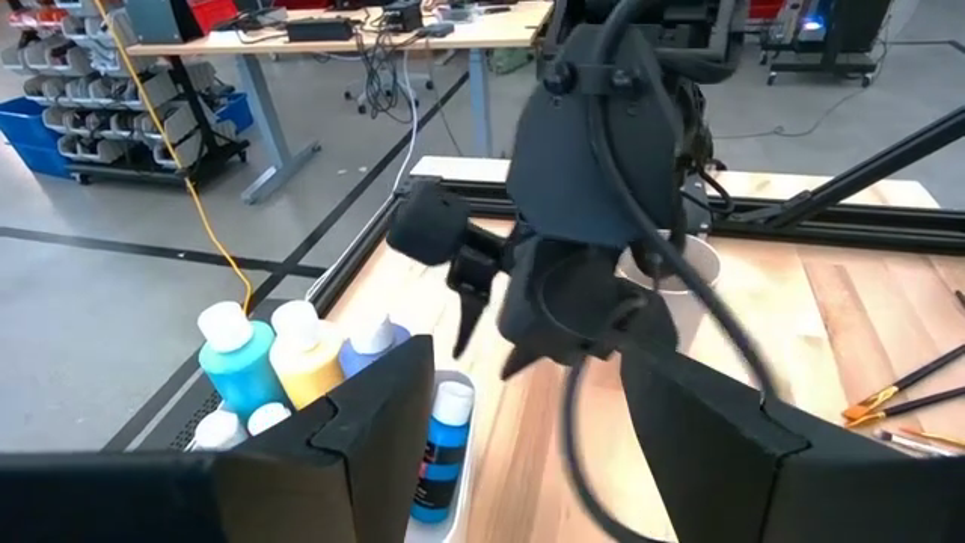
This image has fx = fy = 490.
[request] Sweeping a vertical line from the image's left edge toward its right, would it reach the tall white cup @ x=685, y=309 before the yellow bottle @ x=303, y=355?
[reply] No
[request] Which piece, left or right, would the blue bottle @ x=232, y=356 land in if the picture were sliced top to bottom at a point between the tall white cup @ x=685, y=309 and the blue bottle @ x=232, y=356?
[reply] Left
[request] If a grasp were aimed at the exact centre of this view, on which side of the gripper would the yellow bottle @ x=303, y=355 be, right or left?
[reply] Left
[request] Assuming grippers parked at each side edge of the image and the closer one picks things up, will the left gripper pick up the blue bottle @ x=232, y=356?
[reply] Yes
